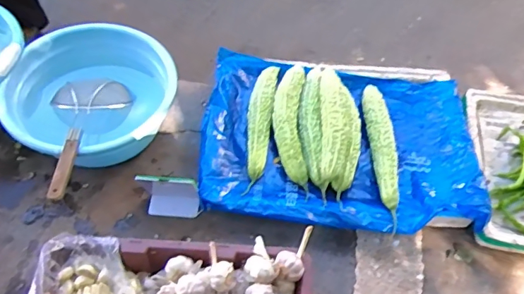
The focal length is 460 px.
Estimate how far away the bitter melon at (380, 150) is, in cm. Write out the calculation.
Edges: (367, 85), (395, 232)
Actual size ≈ 34.7 cm
Size in pixels = sqrt((395 - 367)^2 + (232 - 85)^2) = 150 px
Depth = focal length * actual size / size in pixels = 460 * 34.7 / 150 = 106.4 cm
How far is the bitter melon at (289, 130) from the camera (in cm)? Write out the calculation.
Edges: (295, 65), (298, 185)
Actual size ≈ 28.6 cm
Size in pixels = sqrt((298 - 295)^2 + (185 - 65)^2) = 120 px
Depth = focal length * actual size / size in pixels = 460 * 28.6 / 120 = 109.6 cm
